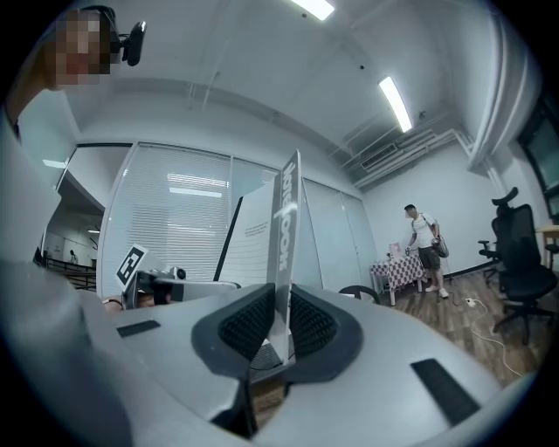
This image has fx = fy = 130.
| nearer item, the surface at <374, 271> vs the surface at <207, 255> | surface at <207, 255> |
| the surface at <388, 126> distance from the surface at <351, 152> (m) | 1.0 |
| the surface at <182, 250> range from camera (m) | 0.9 |
| closer to viewer the surface at <351, 152> vs the surface at <260, 118> | surface at <260, 118> |
| camera range to the surface at <351, 122> (m) | 2.0 |
| the surface at <388, 126> observed depth (m) | 2.0 |
